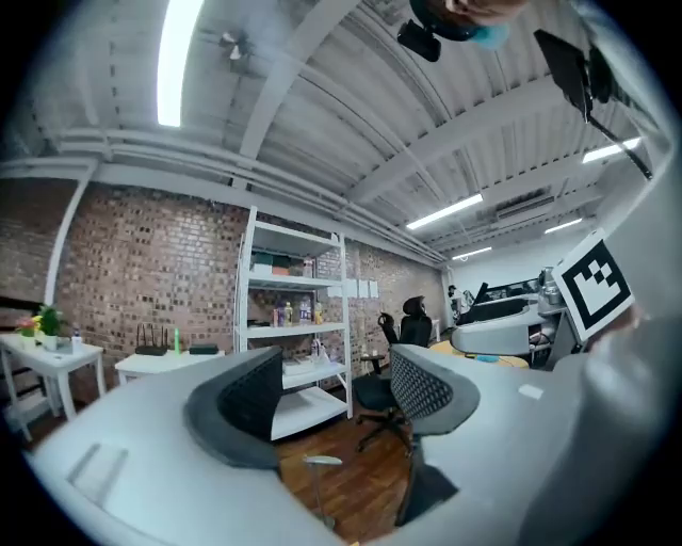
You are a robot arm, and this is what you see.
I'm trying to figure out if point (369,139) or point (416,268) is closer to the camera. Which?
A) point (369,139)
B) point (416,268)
A
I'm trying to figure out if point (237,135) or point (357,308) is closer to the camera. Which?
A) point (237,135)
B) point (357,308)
A
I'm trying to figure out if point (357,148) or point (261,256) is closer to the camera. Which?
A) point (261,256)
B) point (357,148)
A
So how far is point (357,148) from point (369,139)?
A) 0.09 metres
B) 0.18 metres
B
